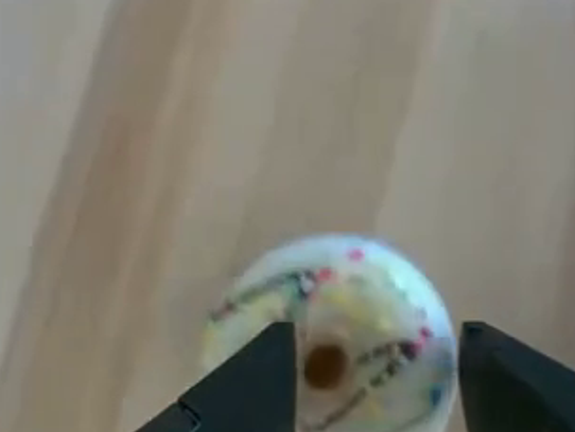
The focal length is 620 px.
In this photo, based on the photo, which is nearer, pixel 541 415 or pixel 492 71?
pixel 541 415

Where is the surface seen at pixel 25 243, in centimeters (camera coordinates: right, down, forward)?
(-6.2, 0.7, 15.1)

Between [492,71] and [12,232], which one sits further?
[12,232]

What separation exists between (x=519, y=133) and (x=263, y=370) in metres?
0.074

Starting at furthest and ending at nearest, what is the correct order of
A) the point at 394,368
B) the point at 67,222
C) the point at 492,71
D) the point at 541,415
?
1. the point at 67,222
2. the point at 492,71
3. the point at 394,368
4. the point at 541,415

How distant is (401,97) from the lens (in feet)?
0.432

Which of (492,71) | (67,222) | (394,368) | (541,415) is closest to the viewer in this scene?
(541,415)

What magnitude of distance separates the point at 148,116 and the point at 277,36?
0.035 meters

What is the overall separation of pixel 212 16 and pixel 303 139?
0.127ft

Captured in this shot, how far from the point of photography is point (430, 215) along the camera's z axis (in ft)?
0.409

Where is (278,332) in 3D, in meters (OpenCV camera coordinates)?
(-0.001, 0.019, 0.099)

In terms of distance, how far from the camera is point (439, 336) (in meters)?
0.107

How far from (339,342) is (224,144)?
55mm

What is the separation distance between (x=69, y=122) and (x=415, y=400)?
105 mm

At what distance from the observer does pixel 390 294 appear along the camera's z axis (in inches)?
4.29

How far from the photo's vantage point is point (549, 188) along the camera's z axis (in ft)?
0.391

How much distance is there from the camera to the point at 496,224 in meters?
0.121

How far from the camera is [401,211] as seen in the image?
12.7 centimetres

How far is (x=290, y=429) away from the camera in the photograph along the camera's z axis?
3.65 inches

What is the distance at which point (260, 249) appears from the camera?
5.26 inches

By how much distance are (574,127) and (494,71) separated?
2.0 centimetres

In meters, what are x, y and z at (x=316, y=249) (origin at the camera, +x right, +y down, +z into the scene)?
(0.006, 0.006, 0.118)

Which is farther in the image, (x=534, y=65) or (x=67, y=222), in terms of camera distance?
(x=67, y=222)
